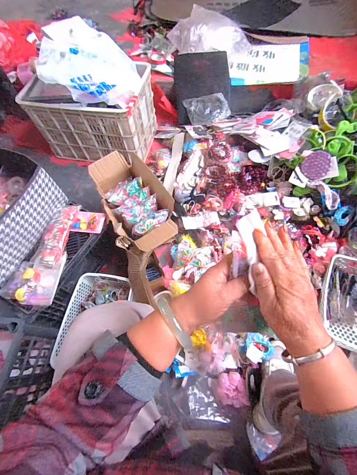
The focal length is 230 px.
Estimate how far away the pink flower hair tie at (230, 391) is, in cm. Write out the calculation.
Endpoints: (213, 390), (247, 390)
Real size ≈ 10.2 cm
Apparent size = 247 - 213 = 34 px
Depth = focal length · real size / apparent size = 230 · 10.2 / 34 = 69.0 cm
